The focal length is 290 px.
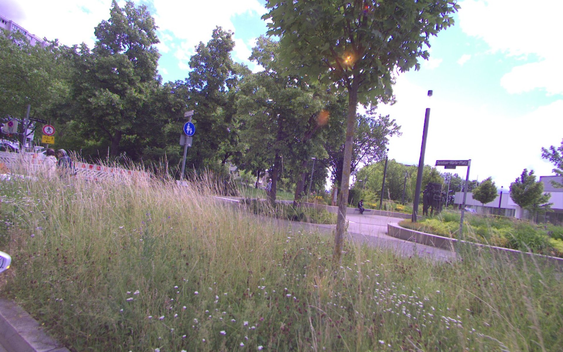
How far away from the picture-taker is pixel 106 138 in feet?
79.9

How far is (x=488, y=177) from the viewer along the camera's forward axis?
3399 centimetres

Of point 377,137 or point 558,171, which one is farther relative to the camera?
point 377,137

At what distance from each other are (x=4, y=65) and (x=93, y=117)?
1929 cm

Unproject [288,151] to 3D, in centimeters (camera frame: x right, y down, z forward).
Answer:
(31, -168, 1569)

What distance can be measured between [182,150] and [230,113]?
14.7 ft

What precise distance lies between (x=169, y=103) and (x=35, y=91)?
23.7m

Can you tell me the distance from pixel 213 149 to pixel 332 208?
9.97m

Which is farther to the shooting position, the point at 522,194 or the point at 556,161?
the point at 522,194

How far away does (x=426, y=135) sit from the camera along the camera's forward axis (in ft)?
41.8

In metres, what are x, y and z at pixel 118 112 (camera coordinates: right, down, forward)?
(-10.19, -4.27, 17.92)

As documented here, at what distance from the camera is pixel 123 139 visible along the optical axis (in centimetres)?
2193

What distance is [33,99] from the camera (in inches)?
1257

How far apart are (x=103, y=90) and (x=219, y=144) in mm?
7927

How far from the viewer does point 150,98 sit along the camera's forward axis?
19.1 meters

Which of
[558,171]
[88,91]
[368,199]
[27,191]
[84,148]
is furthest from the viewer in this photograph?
[368,199]

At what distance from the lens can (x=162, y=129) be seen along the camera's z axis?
22.1 metres

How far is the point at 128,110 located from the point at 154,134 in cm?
213

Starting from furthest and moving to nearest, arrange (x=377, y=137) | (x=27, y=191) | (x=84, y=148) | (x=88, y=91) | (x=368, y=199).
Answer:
(x=368, y=199)
(x=377, y=137)
(x=84, y=148)
(x=88, y=91)
(x=27, y=191)

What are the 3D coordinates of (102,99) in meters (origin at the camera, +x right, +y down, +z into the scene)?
(-10.77, -4.88, 17.28)

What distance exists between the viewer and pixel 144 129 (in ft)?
64.3

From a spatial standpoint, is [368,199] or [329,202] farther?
[368,199]

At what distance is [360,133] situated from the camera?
89.3ft
